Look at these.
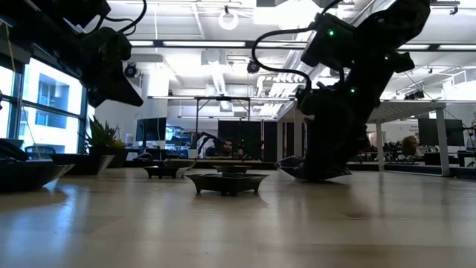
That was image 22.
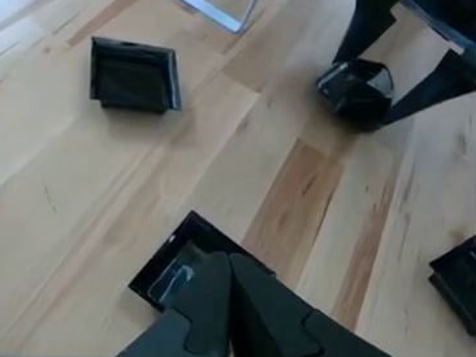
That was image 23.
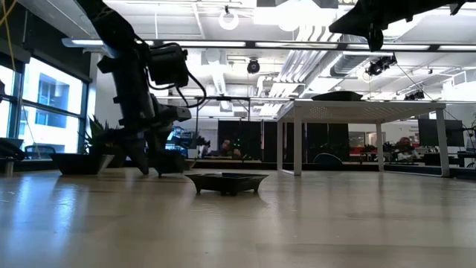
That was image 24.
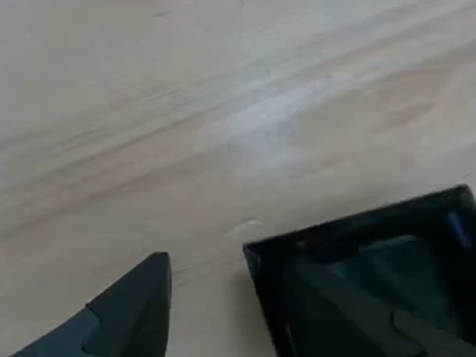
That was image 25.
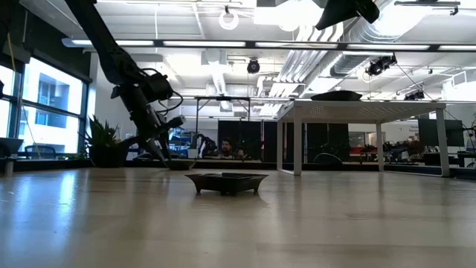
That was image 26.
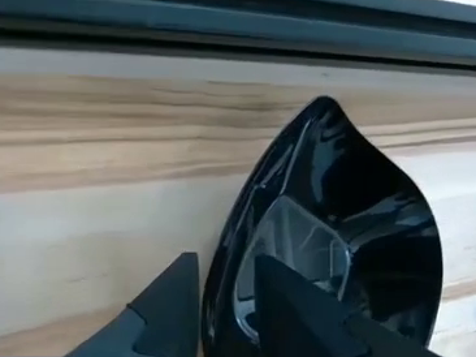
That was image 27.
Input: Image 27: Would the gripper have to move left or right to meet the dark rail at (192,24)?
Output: Left
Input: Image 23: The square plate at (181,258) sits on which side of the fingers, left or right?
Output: Left
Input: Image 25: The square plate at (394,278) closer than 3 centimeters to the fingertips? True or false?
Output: False
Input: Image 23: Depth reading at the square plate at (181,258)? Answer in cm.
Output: Roughly 24.1 centimeters
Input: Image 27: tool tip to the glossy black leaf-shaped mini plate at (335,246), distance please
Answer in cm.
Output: Roughly 4.7 centimeters
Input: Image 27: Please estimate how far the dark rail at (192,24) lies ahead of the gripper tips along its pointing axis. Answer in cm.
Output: Roughly 2.3 centimeters
